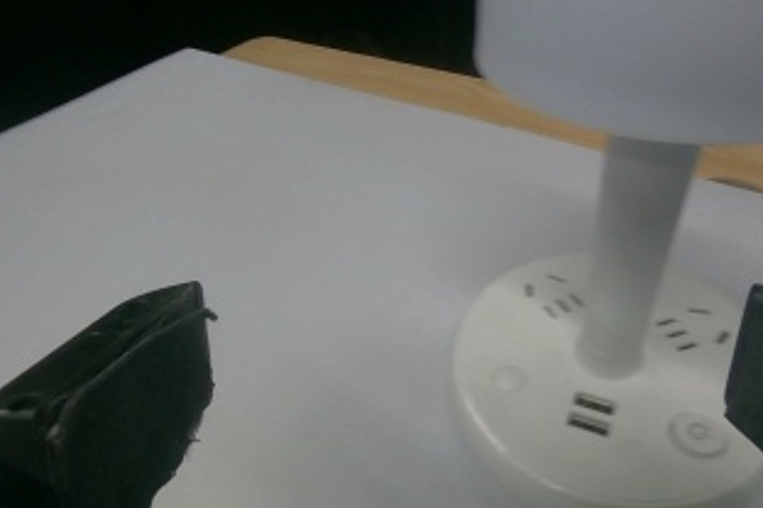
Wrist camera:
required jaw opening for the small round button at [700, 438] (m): 0.017
